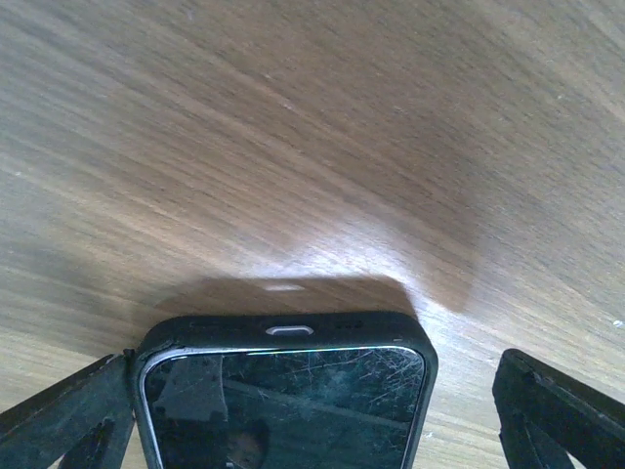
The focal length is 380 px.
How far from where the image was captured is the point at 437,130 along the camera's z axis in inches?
3.08

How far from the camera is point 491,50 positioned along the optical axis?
0.072m

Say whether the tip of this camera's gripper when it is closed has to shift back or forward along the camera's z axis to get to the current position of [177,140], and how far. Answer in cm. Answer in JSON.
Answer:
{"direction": "back", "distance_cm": 2.1}

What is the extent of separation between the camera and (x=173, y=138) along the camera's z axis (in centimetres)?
7.4

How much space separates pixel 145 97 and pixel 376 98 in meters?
0.043

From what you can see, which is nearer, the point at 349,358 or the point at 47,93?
the point at 47,93

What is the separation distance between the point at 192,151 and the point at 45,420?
0.176ft

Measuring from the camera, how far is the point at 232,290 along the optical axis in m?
0.092

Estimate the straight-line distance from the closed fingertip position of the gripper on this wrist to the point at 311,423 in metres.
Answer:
0.013

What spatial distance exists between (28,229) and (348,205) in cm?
6.8

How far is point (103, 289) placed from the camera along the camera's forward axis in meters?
0.089

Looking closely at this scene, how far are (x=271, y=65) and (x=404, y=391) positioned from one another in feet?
0.264

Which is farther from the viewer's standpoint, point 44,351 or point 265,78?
point 44,351

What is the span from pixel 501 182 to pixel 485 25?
3.3cm

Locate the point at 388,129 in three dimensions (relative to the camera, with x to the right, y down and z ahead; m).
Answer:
(0.016, -0.022, 0.077)

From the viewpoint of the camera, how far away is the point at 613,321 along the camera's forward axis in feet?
0.366

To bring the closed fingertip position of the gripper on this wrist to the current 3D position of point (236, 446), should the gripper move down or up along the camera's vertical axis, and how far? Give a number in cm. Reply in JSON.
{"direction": "down", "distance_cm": 1.8}

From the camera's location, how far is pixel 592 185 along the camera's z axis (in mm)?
88

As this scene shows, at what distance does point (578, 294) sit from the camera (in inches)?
4.12

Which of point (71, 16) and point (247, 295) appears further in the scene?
point (247, 295)

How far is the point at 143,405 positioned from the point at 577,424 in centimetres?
8.7

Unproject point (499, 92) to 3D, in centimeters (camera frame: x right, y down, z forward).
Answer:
(3.8, -2.9, 7.6)

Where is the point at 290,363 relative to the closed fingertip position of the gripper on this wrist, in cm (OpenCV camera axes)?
(-0.5, -0.5, -0.7)

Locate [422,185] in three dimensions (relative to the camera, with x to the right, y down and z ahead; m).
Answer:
(0.024, -0.012, 0.084)

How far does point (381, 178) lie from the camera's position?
82 millimetres

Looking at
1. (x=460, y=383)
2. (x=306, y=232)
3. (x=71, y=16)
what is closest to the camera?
(x=71, y=16)

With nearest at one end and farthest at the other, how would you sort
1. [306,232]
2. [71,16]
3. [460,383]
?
[71,16] → [306,232] → [460,383]
